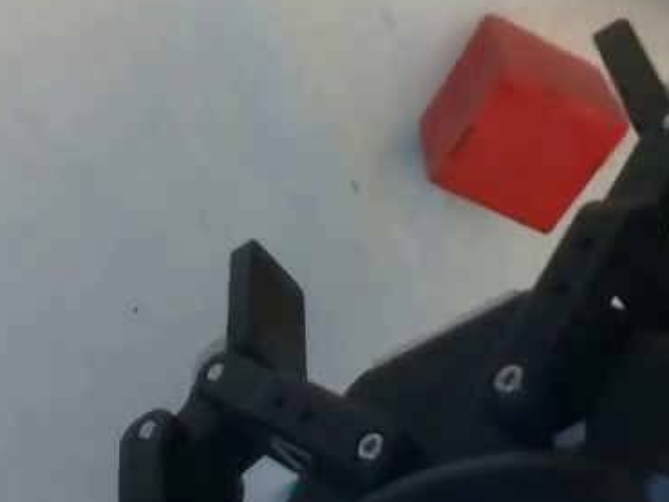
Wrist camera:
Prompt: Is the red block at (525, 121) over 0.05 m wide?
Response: yes

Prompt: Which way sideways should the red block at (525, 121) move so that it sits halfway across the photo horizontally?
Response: left

